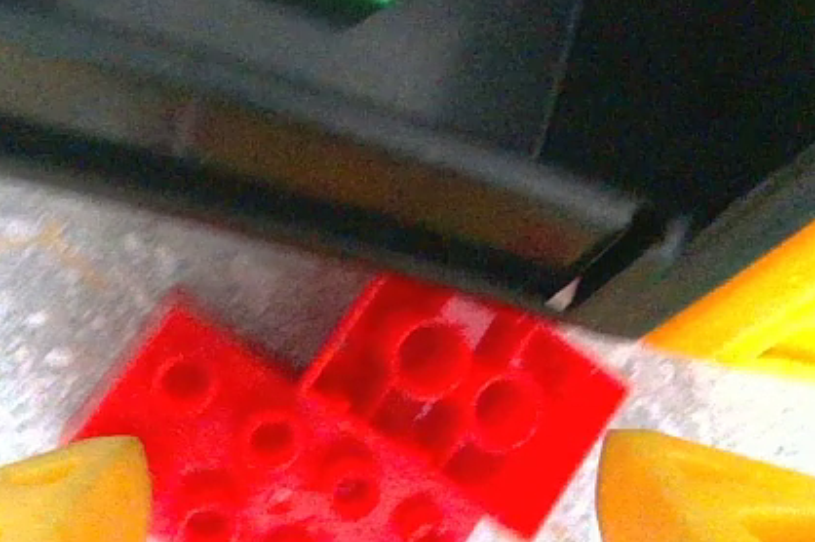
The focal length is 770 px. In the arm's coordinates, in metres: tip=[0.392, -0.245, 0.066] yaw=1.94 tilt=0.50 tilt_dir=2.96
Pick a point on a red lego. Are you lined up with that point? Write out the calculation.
Red lego: at (463, 381)
Going straight down, the gripper lands at: (321, 407)
Gap right in the picture ≈ 0.023 m
Gap up in the picture ≈ 0.002 m
Picture right, in the arm's axes = (cos(yaw), sin(yaw)) = (cos(1.94), sin(1.94)) = (-0.361, 0.933)
Picture up, in the arm's axes = (-sin(yaw), cos(yaw)) = (-0.933, -0.361)
Move = gap right × picture right + gap up × picture up = 0.023 × (-0.361, 0.933) + 0.002 × (-0.933, -0.361) = (-0.010, 0.021) m
Target = tip + move = (0.392, -0.245) + (-0.010, 0.021) = (0.382, -0.224) m
Length of the move = √((-0.010)² + 0.021²) = 0.023 m
Lined up (within 0.02 m)? 0.023 ≥ 0.02, so no
